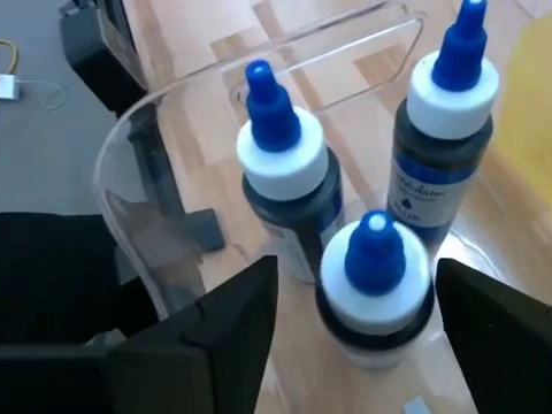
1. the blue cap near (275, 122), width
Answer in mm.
11 mm
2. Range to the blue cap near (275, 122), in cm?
9.7 cm
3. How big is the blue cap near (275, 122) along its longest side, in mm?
25 mm
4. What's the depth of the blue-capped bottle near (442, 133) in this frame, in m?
0.120 m
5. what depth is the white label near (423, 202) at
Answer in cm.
15.3 cm
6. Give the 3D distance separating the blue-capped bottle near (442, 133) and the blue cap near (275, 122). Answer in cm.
5.5 cm
